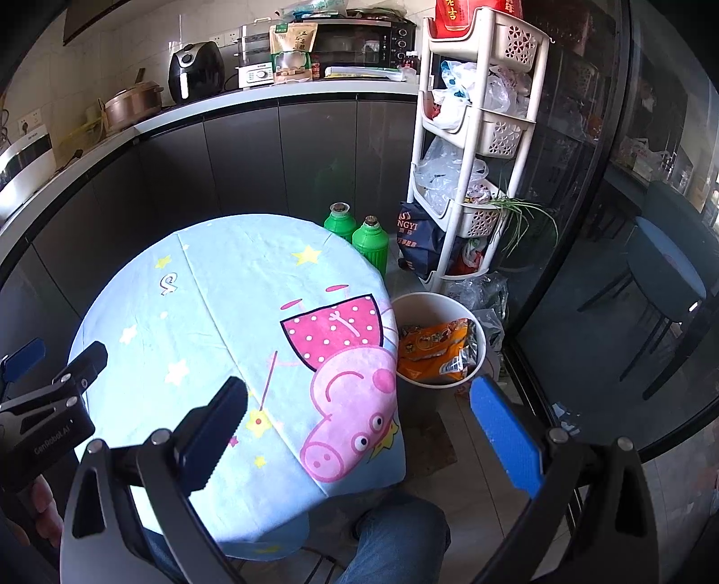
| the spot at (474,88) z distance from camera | 48.5 cm |
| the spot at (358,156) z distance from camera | 106.4 cm |
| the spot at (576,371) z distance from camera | 64.1 cm |
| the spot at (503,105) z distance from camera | 48.8 cm |
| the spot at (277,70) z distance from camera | 81.8 cm |
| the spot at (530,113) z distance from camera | 53.3 cm |
